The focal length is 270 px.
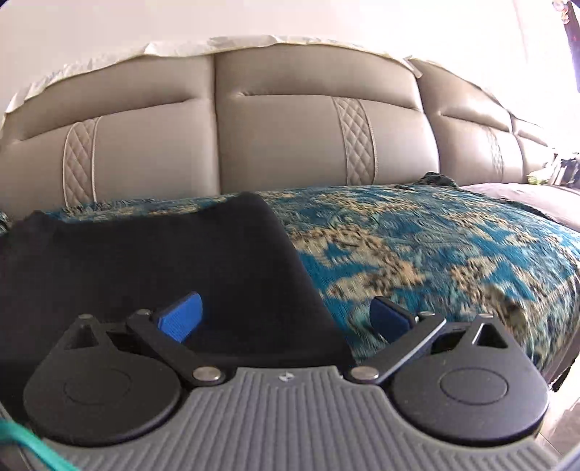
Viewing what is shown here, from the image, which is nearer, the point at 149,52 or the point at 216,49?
the point at 149,52

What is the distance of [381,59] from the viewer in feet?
2.21

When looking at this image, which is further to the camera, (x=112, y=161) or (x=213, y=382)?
(x=112, y=161)

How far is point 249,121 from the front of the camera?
576 mm

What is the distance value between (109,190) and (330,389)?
1.928ft

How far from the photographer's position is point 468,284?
0.17m

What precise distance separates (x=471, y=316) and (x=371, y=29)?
0.93 meters

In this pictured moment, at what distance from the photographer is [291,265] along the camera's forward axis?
0.19 metres

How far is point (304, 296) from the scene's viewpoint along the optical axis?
160 millimetres

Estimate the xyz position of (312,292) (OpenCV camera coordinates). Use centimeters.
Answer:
(1.6, 3.8, 16.3)

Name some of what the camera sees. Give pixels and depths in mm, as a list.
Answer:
- blanket (435,246): 221 mm
- pants (145,261): 197 mm
- beige leather backrest (283,138): 582 mm

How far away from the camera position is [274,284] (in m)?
0.17

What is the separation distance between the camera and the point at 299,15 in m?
0.63

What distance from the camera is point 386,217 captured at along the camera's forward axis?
0.29 meters

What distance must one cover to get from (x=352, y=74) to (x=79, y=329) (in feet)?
2.55

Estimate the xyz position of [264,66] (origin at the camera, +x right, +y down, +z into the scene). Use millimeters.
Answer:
(-57, -414, 593)

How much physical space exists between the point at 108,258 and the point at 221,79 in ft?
1.84

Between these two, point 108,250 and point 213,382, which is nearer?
point 213,382
